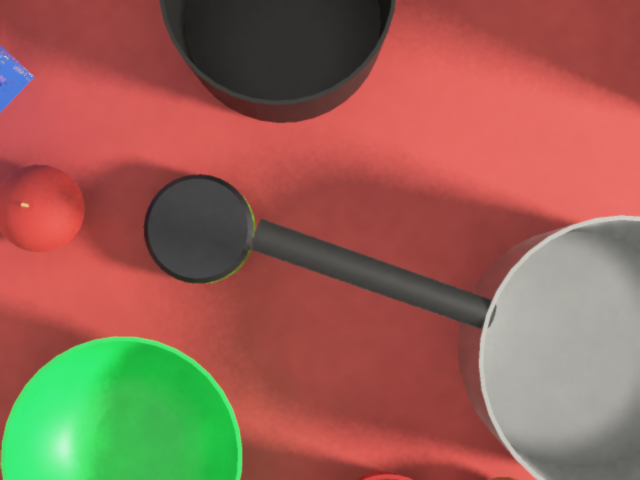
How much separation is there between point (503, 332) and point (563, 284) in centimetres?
6.2

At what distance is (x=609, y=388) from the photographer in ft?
2.439

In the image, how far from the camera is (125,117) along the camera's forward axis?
2.474ft

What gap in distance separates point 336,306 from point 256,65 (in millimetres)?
205

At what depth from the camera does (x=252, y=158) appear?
753 millimetres

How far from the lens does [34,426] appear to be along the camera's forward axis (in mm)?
707

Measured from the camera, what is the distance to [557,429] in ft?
2.434

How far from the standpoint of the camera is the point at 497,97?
2.480 feet

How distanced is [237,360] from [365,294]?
116 mm

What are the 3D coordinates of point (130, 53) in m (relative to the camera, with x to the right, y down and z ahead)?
(-0.154, -0.152, 0.756)

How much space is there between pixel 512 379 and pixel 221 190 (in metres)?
0.275

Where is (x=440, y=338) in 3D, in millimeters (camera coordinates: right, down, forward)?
(97, 79, 748)

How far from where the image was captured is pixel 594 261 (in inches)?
29.41

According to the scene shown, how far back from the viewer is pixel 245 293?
74.9 centimetres

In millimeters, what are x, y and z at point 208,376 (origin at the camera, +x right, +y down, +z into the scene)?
(-81, 99, 678)

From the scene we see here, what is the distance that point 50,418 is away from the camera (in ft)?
2.359

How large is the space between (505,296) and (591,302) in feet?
0.227

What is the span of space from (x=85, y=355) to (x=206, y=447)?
12.0 cm
